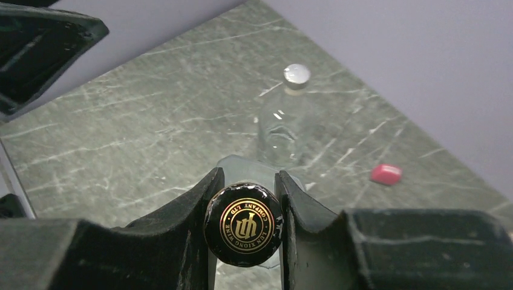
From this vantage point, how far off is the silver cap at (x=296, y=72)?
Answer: 33.1 centimeters
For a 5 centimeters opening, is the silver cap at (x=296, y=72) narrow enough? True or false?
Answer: true
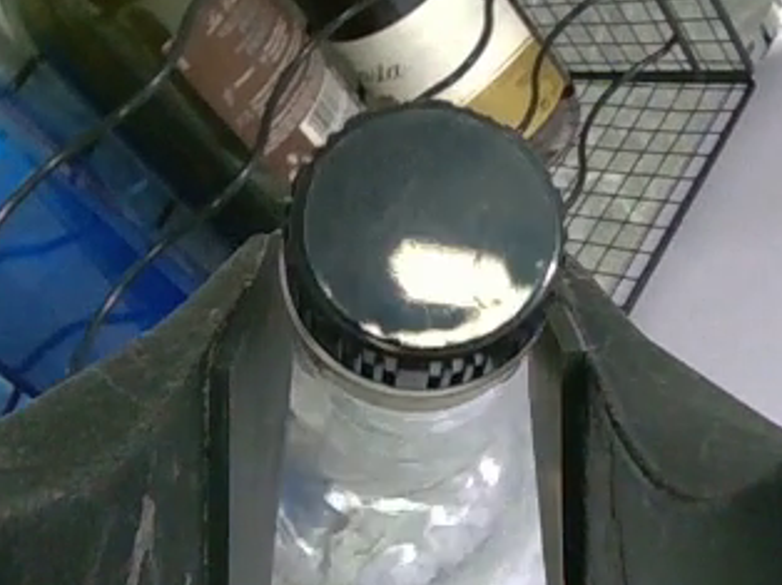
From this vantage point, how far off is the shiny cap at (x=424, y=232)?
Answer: 10.8 centimeters
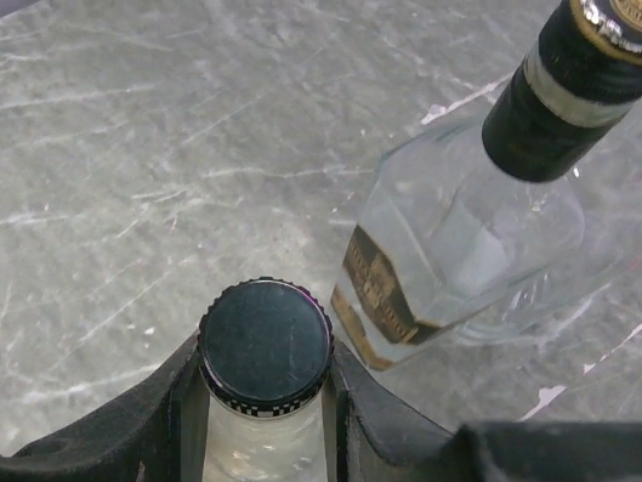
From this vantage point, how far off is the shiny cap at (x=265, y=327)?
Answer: 10.8 centimeters
